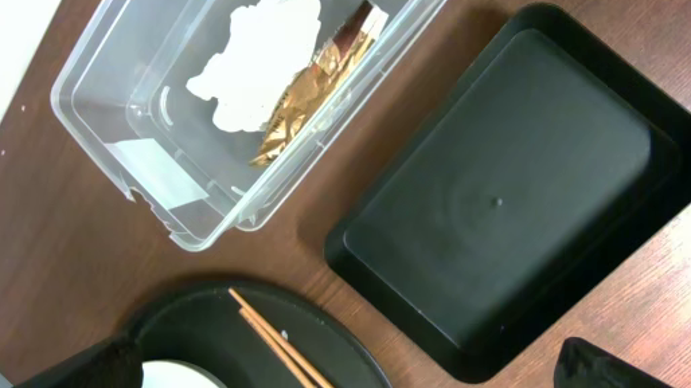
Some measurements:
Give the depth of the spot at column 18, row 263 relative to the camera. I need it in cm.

Roughly 53.1 centimetres.

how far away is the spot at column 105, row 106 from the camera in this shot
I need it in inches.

Roughly 15.8 inches.

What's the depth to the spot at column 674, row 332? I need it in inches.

Roughly 14.5 inches.

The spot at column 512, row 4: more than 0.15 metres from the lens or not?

Yep.

